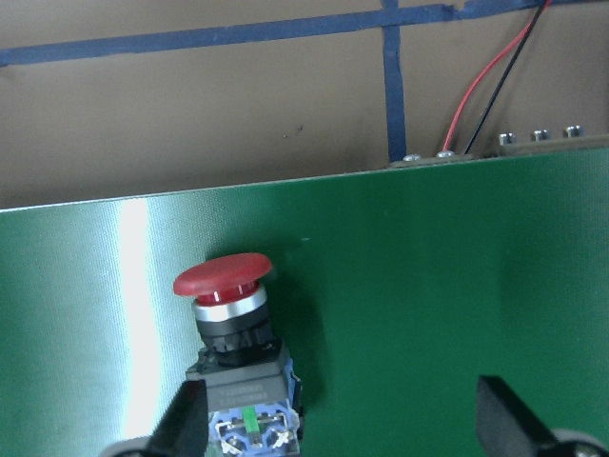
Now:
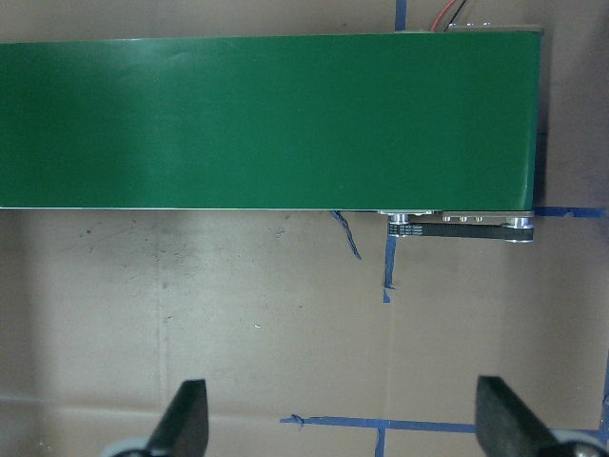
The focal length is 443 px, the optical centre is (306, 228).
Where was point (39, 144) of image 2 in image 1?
out of view
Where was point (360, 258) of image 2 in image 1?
out of view
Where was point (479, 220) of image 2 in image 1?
out of view
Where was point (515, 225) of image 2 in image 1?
out of view
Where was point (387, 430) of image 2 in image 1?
out of view
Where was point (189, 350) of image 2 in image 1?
out of view
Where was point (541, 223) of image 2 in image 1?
out of view
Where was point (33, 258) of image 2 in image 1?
out of view
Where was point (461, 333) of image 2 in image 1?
out of view
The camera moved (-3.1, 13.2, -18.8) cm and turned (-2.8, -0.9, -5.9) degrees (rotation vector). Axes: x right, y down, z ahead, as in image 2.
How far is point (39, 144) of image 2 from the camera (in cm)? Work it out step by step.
Match in image 1: out of view, so can't triangulate
Estimated depth ≈ 41.0 cm
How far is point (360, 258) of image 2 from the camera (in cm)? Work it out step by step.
Match in image 1: out of view, so can't triangulate
Estimated depth ≈ 46.9 cm
